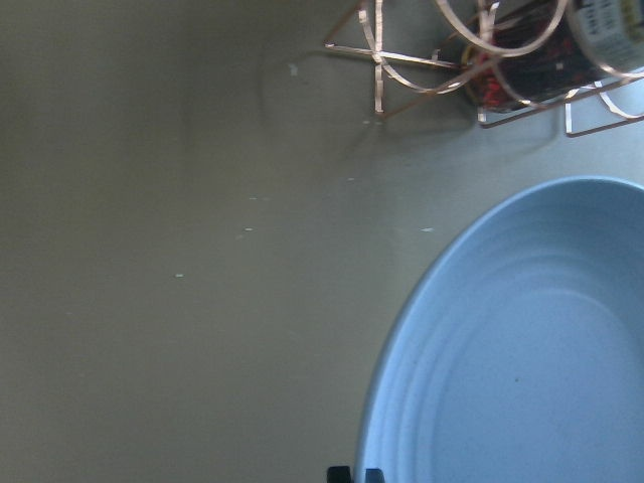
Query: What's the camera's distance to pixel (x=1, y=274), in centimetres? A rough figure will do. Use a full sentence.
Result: Measured from the camera, pixel (x=1, y=274) is 24cm away.
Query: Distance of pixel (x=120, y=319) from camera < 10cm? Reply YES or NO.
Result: NO
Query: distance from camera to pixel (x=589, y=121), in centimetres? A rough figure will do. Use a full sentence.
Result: From the lens, pixel (x=589, y=121) is about 41cm away.
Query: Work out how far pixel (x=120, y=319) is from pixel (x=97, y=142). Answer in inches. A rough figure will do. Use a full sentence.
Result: Pixel (x=97, y=142) lies at a distance from pixel (x=120, y=319) of about 4in.
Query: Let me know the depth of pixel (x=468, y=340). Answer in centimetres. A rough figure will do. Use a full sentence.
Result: From the lens, pixel (x=468, y=340) is about 20cm away.
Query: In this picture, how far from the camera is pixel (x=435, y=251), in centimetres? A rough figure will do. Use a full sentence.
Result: The z-distance from the camera to pixel (x=435, y=251) is 35cm.
